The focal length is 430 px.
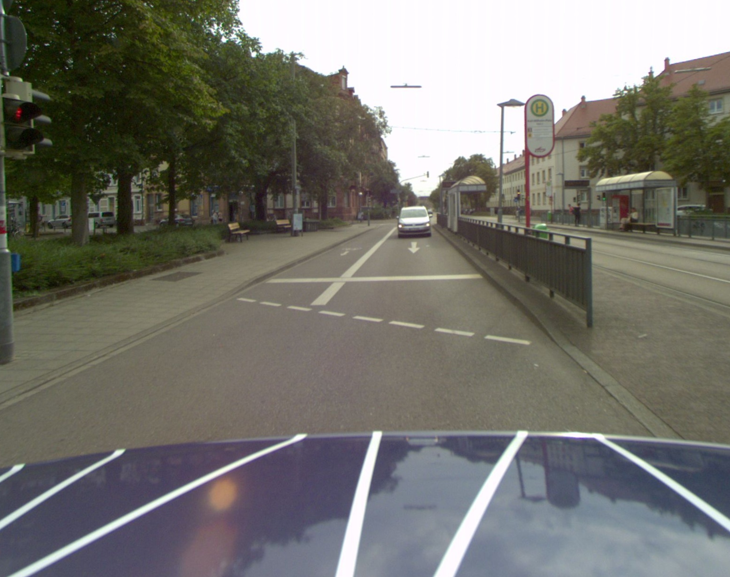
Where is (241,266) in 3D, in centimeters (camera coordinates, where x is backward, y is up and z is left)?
(-1239, 67, 351)

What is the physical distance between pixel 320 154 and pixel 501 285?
69.1 feet

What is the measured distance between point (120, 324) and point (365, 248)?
39.5ft

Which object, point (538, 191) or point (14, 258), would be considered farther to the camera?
point (538, 191)

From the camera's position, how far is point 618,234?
64.8ft

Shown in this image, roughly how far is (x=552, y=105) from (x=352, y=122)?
2614 cm

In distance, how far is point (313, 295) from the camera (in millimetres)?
8731

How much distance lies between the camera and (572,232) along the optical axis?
22528mm

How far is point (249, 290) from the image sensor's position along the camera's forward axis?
930 centimetres

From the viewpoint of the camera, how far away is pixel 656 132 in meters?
39.5

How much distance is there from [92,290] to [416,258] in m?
8.30

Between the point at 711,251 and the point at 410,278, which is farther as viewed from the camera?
the point at 711,251

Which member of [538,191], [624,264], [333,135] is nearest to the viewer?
[624,264]

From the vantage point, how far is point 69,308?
7.71 meters

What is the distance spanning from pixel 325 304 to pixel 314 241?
13.8m

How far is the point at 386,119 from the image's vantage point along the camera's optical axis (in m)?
31.9

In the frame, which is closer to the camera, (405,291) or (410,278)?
(405,291)

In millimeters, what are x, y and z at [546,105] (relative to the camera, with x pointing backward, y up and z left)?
(-7345, 3332, -3345)

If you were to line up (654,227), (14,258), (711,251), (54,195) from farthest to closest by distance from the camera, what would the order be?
(54,195) > (654,227) > (711,251) > (14,258)

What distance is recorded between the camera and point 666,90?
40607 mm

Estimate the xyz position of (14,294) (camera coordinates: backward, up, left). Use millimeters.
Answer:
(-7187, -48, 5619)

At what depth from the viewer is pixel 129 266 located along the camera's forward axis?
9.90 metres

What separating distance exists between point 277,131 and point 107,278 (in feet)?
40.1
